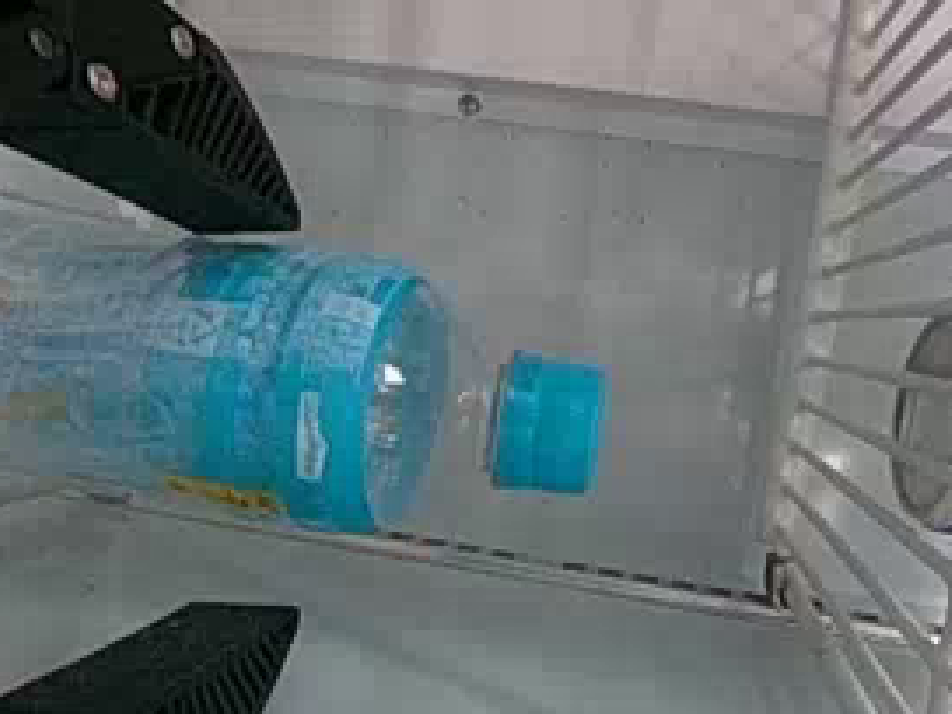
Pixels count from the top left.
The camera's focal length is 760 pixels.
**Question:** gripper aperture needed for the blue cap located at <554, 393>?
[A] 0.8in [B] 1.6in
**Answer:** [A]

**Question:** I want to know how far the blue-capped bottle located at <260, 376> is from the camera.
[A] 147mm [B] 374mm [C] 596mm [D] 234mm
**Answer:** [A]

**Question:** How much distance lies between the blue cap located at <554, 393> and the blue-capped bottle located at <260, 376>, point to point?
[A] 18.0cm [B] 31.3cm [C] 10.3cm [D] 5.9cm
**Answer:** [D]

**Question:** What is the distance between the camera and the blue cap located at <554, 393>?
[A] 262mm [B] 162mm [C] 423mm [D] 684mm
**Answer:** [B]

